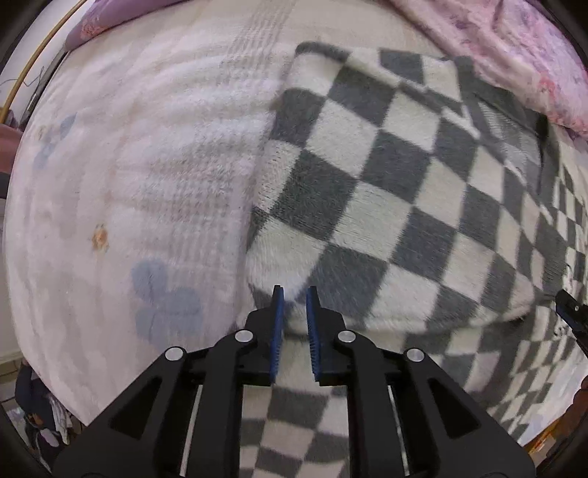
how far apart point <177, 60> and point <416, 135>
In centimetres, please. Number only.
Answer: 30.0
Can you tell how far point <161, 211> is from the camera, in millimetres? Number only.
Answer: 183
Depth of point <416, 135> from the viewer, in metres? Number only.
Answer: 0.165
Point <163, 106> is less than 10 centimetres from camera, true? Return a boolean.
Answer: false
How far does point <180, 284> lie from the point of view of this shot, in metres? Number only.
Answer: 0.181
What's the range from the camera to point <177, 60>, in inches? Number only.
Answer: 7.7
